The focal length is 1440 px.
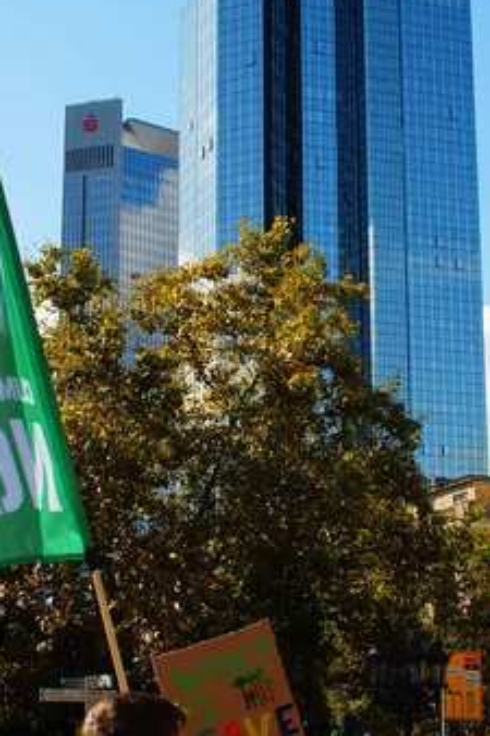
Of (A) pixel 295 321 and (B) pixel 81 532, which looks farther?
(A) pixel 295 321

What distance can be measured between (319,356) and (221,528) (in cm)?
421

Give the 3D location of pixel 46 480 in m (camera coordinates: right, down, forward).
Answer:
(-1.01, 0.57, 7.35)

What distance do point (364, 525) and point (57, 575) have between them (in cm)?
639

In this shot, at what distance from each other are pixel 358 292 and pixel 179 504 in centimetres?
686

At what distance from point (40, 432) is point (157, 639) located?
19.6 m

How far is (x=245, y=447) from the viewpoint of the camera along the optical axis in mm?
28371

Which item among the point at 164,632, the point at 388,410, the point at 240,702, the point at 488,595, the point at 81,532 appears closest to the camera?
the point at 240,702

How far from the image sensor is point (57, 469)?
7277 millimetres

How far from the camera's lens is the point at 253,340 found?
97.7 feet

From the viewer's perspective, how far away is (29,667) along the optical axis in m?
27.8

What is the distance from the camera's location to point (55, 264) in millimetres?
30951

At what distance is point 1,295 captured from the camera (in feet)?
25.5

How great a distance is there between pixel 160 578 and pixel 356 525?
15.5 feet

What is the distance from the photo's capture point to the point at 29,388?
756 centimetres

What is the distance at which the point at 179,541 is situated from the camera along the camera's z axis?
27.5 meters

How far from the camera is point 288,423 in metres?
28.7

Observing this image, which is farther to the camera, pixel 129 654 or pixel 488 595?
pixel 488 595

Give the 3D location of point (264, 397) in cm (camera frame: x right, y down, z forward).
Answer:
(39, 59, 2912)

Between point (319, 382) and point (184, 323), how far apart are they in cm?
314

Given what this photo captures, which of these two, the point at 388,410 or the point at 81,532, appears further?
the point at 388,410

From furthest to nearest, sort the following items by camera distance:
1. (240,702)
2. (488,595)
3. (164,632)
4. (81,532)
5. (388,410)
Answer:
1. (488,595)
2. (388,410)
3. (164,632)
4. (81,532)
5. (240,702)

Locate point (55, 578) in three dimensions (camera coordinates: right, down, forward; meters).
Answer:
(-3.66, 4.05, 27.96)
